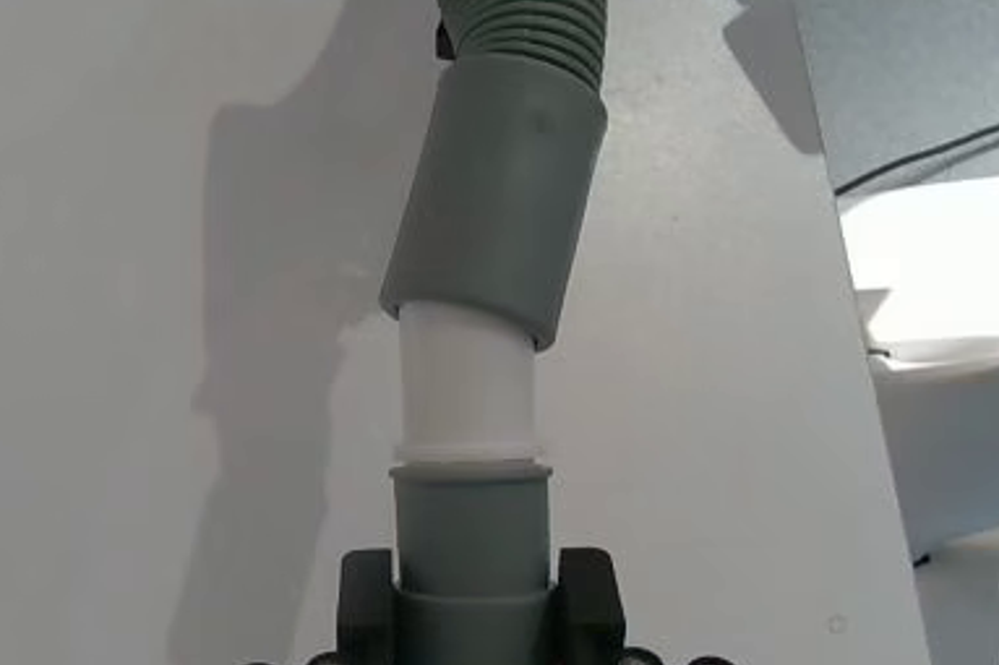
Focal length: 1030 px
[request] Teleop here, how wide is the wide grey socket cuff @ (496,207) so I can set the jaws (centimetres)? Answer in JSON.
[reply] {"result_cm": 2.8}
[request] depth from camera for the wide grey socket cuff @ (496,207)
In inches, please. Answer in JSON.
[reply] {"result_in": 6.5}
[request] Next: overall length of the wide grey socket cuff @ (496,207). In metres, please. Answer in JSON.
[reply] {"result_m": 0.040}
